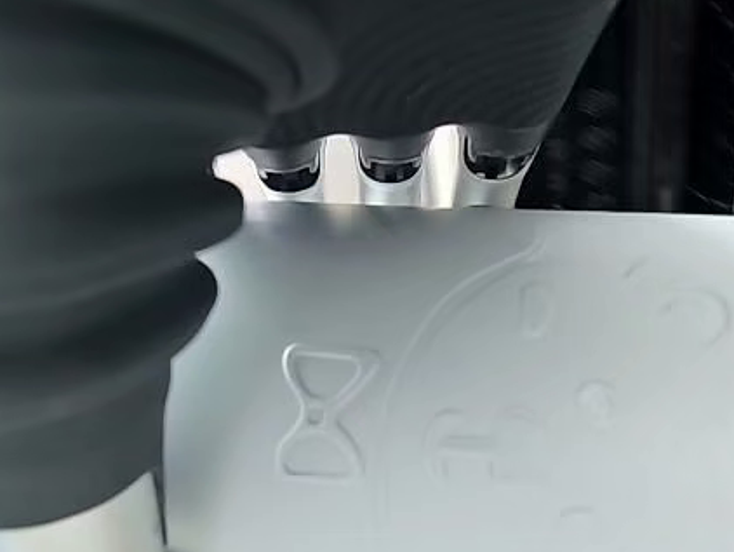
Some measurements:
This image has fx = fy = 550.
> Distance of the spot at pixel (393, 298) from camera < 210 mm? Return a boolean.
true
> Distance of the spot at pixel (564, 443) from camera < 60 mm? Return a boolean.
false
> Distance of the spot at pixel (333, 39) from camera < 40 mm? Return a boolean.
false
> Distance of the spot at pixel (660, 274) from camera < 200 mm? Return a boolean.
true
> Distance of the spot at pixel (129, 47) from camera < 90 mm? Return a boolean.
true
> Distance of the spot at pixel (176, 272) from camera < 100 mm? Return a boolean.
true
